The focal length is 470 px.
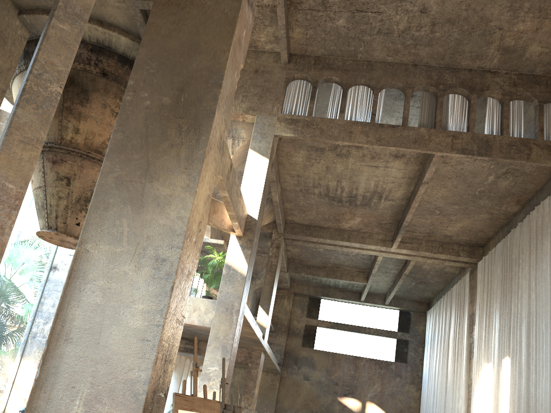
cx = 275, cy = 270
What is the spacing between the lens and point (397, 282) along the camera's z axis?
78.4 ft

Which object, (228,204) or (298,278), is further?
(298,278)

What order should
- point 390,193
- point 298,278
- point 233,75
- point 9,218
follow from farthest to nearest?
1. point 298,278
2. point 390,193
3. point 233,75
4. point 9,218

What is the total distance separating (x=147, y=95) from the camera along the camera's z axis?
17.4 feet

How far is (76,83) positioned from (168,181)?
3.57 m

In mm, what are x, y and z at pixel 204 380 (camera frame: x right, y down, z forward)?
(-1658, 2581, 11083)

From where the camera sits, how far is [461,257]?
19094 millimetres

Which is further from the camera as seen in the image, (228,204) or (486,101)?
(486,101)

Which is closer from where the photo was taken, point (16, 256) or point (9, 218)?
point (9, 218)

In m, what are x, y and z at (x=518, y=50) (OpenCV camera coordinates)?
(6.35, -5.74, 12.36)

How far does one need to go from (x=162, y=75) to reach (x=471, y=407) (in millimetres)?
16355

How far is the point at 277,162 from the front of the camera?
50.8 feet

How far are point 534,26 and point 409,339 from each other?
18920mm

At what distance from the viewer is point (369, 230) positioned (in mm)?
19458

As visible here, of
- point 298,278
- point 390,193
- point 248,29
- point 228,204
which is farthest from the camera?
point 298,278

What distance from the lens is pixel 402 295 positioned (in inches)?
1080

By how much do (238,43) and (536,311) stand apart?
11387 mm

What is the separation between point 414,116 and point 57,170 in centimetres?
1513

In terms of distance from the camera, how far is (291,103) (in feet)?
44.7

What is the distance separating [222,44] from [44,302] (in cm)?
903

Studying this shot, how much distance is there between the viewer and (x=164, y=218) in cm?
482

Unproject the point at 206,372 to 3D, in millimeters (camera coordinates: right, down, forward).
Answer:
(-1628, 2415, 11133)

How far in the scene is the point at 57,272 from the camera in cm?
1219
